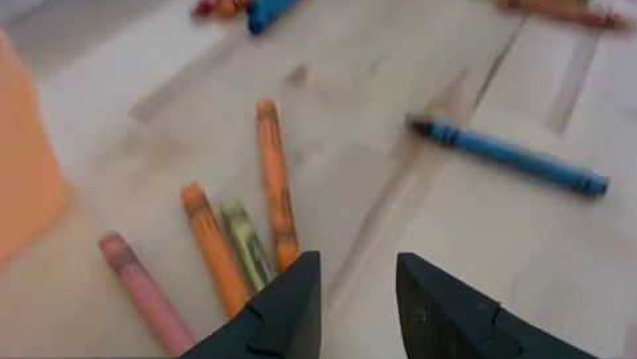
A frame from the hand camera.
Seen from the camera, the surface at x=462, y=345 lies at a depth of 67 millimetres.
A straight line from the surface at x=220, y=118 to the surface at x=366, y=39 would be 97 millimetres long.
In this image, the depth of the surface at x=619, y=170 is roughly 198 millimetres.
